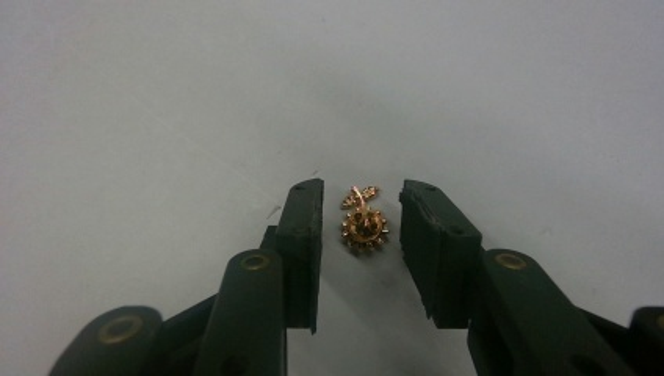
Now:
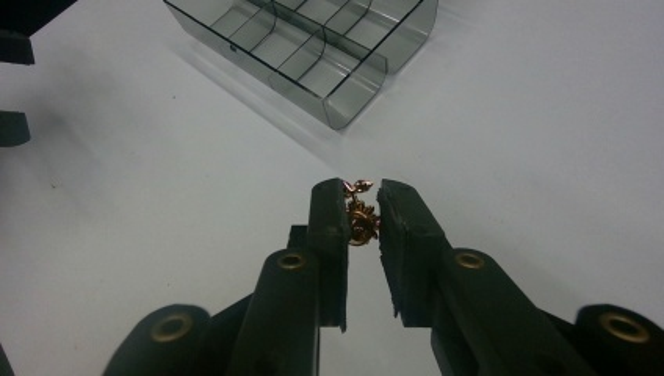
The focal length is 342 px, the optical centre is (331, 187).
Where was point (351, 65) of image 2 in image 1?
out of view
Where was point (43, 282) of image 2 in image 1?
out of view
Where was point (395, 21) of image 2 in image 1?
out of view
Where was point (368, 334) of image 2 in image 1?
[219, 15]
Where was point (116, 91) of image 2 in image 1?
out of view
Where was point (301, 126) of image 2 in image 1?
out of view
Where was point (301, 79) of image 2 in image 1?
out of view
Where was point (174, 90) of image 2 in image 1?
out of view
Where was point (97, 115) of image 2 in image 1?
out of view
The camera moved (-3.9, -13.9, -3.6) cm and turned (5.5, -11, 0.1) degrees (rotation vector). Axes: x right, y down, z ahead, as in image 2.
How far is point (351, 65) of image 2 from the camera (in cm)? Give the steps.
In image 1: out of view, so can't triangulate
Depth by eye ~ 26.9 cm
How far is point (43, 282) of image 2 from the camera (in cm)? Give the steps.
In image 1: out of view, so can't triangulate
Depth by eye ~ 24.1 cm
